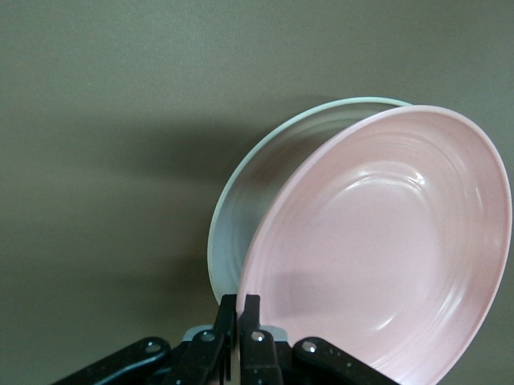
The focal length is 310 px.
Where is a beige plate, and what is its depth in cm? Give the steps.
Location: (241, 208)
Edge pixels: (207, 260), (358, 97)
Size in the image = √((358 - 207)² + (260 - 97)²) = 222 px
Actual size ≈ 14.2 cm
Depth = focal length × actual size / size in the image = 310 × 14.2 / 222 = 19.8 cm
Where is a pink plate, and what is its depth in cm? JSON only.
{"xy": [385, 257], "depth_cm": 20.3}
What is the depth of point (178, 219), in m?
0.206
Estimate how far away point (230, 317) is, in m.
0.137
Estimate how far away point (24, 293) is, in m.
0.202
